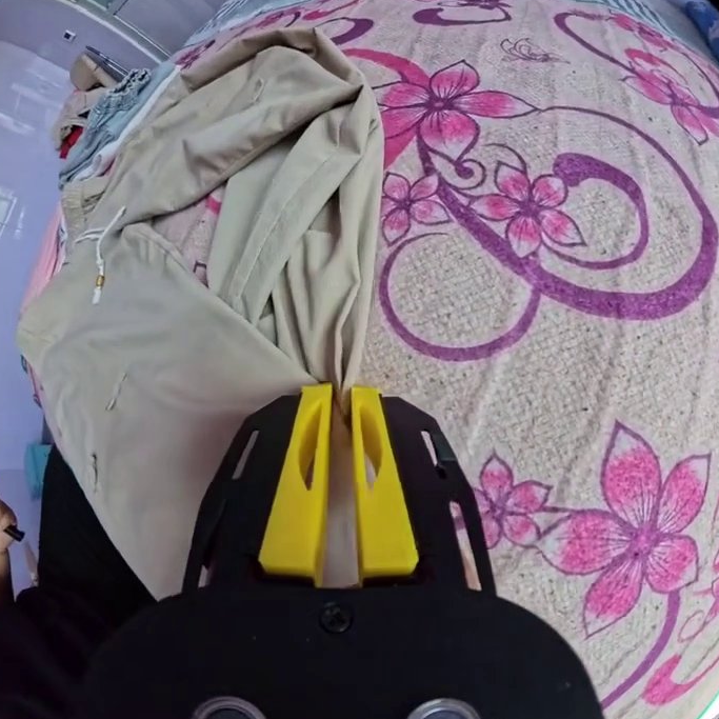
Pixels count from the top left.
between the pants at (x=183, y=296) and the bed at (x=572, y=318) which is further from camera Answer: The pants.
camera to the spot at (x=414, y=320) distance pls Answer: Roughly 0.175 metres.
From the camera, how far is the spot at (x=366, y=278)? Answer: Roughly 0.180 metres.
Which is closer: the spot at (x=342, y=359), the spot at (x=208, y=320)? Answer: The spot at (x=342, y=359).
How far into the scene is the spot at (x=217, y=297), counting from the camera? Answer: Roughly 0.220 metres.
Please report the distance between the lens and the spot at (x=273, y=352). Answer: Roughly 0.194 metres.
What's the spatial distance between the pants at (x=183, y=296) and the bed at (x=572, y=318)? Answer: Roughly 0.297 metres.
How long would a straight line from the spot at (x=366, y=278) to the spot at (x=414, y=320) be? Answer: Roughly 0.039 metres.
